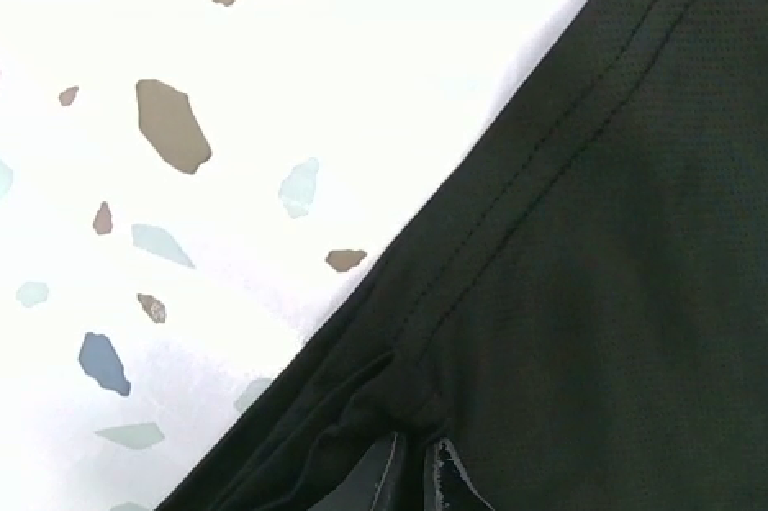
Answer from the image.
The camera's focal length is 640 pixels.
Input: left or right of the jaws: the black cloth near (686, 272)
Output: right
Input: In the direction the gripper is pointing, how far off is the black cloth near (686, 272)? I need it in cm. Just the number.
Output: 3.0
